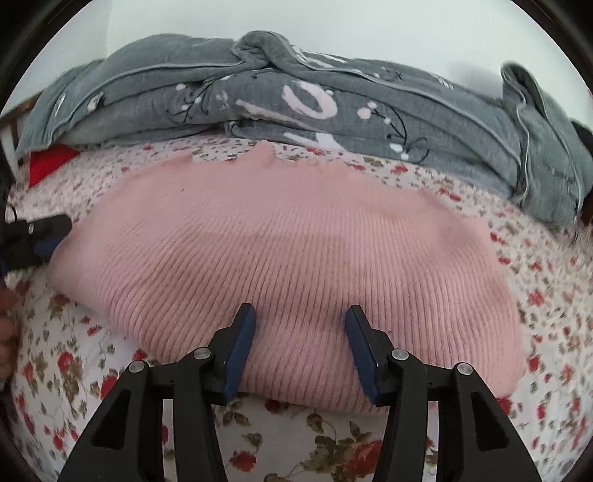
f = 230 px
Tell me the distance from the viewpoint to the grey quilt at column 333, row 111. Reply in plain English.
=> Somewhere near 12.6 in.
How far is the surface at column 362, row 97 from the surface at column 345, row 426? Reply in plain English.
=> Looks like 16.5 in.
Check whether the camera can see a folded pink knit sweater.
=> yes
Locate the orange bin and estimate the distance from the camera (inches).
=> No orange bin in view, so I can't say.
